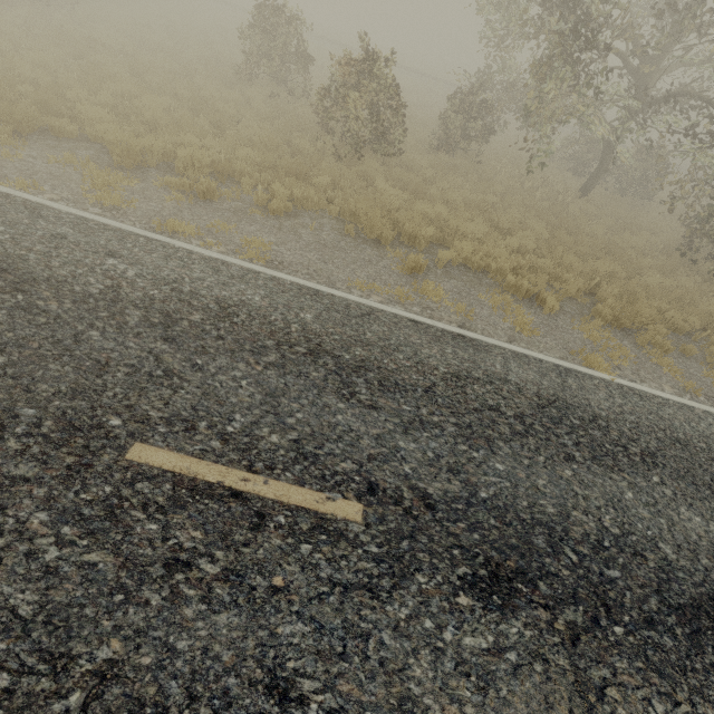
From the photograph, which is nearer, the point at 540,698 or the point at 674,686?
the point at 540,698

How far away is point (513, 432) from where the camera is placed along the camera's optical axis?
4.71m

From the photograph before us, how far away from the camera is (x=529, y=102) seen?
9.96m

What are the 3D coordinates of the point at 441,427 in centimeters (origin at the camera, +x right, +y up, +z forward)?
(105, -88, 443)

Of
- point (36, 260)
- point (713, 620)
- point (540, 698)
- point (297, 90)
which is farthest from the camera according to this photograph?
point (297, 90)

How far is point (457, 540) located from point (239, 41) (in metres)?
27.1

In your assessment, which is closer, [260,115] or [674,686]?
[674,686]

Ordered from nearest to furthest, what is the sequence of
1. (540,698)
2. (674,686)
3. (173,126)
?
(540,698), (674,686), (173,126)

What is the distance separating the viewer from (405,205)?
32.2ft

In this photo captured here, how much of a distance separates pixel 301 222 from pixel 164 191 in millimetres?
2826

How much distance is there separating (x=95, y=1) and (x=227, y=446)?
28.8 m

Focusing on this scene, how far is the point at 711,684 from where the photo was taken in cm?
315

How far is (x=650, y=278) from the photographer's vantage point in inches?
401

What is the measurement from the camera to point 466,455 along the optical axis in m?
4.23

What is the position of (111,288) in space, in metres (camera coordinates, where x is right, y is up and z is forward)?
(-3.24, 0.90, 4.70)

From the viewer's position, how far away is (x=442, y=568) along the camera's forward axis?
325cm

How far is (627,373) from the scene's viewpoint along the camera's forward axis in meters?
6.95

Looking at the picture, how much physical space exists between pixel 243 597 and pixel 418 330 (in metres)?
4.32

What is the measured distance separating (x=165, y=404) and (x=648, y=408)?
285 inches

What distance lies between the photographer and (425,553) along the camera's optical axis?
3305 mm

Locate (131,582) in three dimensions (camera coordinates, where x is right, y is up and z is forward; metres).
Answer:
(-1.67, -1.67, 2.63)

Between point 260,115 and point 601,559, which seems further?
point 260,115

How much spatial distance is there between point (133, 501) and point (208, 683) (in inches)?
57.0
